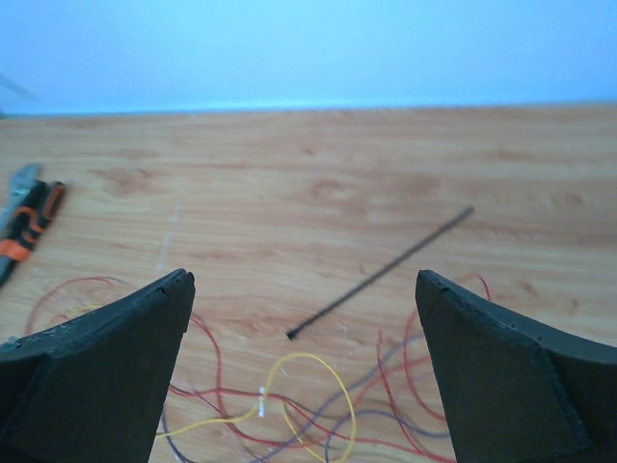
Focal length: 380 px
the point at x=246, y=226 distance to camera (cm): 47.3
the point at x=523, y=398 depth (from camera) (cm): 7.7
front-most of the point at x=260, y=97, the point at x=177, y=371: point at x=177, y=371
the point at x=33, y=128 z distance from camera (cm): 71.3
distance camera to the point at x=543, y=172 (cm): 42.6
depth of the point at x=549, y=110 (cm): 47.3
